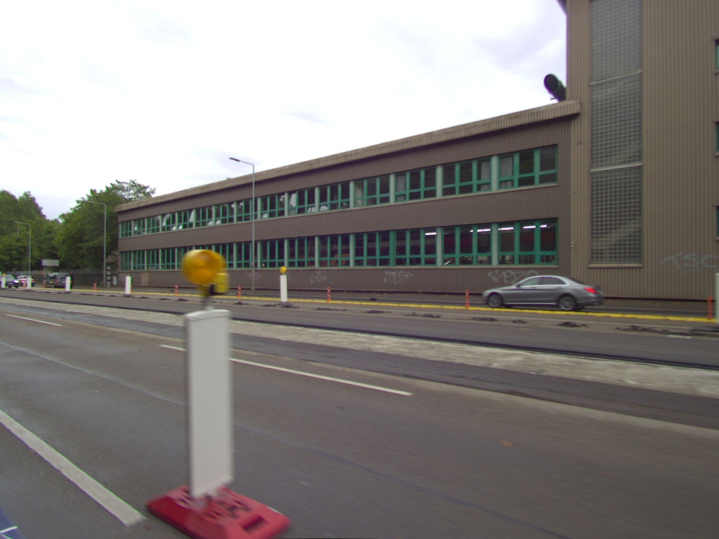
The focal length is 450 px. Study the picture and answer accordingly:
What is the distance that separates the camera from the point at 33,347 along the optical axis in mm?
9149

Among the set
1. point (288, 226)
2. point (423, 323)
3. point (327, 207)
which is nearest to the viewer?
point (423, 323)

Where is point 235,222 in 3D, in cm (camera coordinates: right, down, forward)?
(-1194, -443, 4239)

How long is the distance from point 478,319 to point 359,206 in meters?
21.9

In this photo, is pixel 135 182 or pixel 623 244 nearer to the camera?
pixel 623 244

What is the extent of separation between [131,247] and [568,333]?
5664 centimetres

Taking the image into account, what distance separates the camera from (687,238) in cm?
2154

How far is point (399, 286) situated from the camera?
101 ft

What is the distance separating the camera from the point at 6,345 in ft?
31.4

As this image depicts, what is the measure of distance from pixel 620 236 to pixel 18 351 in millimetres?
24950

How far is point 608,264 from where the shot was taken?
23530 millimetres

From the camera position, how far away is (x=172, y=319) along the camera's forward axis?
49.2 feet

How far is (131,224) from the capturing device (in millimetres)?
55524

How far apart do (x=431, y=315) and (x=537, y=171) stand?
16.0 metres

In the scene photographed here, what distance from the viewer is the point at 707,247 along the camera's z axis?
21.1 metres

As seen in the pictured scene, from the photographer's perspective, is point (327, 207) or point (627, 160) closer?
point (627, 160)

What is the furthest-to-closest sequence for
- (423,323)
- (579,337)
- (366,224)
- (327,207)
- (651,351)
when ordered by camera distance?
(327,207) > (366,224) > (423,323) > (579,337) > (651,351)

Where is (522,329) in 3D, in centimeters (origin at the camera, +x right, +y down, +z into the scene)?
(368, 132, 1049)

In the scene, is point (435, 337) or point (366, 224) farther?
point (366, 224)

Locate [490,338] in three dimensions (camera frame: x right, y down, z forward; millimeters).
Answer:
(2698, 1396, 9512)

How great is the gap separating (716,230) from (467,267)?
15.3 m

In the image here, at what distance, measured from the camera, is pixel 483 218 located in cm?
2735

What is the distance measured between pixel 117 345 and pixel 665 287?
23192 mm
